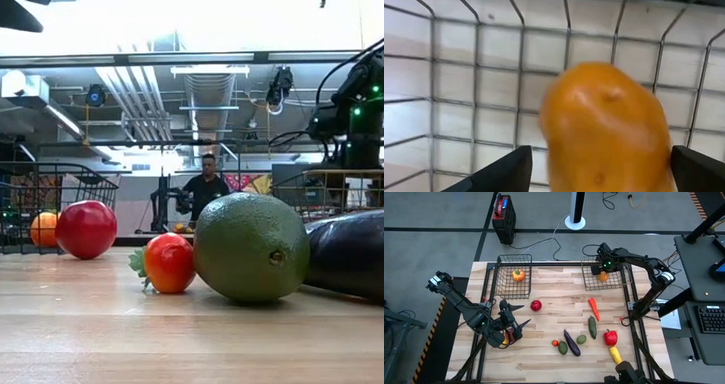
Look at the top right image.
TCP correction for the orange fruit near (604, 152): 3 mm left, 5 mm up.
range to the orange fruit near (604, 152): 104 mm.
